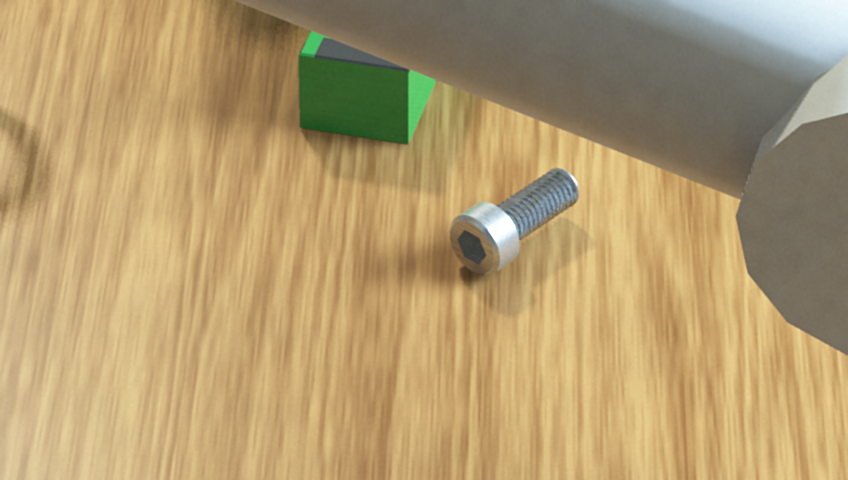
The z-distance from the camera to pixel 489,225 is 1.33 m.
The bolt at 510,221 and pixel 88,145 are 0.18 m apart.
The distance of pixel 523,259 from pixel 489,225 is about 0.03 m.
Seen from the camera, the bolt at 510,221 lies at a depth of 1.33 m.
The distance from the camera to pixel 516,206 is 1.34 m.
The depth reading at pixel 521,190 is 1.35 m.
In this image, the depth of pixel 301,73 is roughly 1.40 m.
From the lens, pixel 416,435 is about 1.27 m away.
